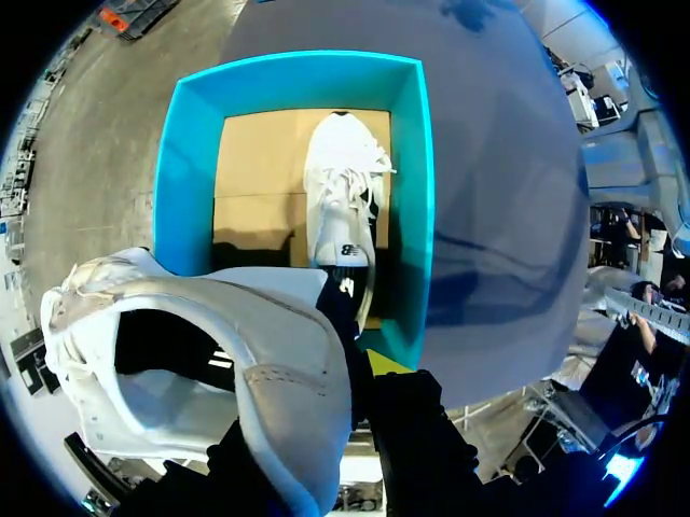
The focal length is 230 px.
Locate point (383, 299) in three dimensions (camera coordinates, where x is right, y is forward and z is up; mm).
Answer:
(63, 353, -57)

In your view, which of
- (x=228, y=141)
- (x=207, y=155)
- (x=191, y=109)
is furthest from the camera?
(x=228, y=141)

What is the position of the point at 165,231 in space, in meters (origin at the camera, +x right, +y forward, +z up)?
(-0.207, 0.205, 0.039)

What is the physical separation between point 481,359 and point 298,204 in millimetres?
468

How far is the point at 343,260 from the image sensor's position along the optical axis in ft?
0.733

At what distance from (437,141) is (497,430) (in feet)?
8.941

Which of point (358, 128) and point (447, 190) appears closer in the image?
point (358, 128)

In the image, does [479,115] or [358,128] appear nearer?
[358,128]

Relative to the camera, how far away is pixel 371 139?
0.248 metres

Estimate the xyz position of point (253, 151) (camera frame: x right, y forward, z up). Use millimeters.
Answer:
(-139, 305, 176)

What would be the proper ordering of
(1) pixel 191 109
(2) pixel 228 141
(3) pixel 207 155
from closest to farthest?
(1) pixel 191 109, (3) pixel 207 155, (2) pixel 228 141

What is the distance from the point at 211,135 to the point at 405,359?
1.358 ft

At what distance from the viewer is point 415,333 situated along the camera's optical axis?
221 millimetres

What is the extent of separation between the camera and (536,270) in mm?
364

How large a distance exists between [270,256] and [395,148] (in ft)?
0.806

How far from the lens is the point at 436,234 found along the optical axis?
0.344 meters

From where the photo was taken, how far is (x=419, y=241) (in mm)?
220

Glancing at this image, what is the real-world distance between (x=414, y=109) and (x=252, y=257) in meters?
0.302

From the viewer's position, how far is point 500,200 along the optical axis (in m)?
0.339

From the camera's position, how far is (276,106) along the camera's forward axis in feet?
0.922

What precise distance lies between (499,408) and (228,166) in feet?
8.177

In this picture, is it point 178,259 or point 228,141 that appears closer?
point 178,259

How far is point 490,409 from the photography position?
55.38 inches
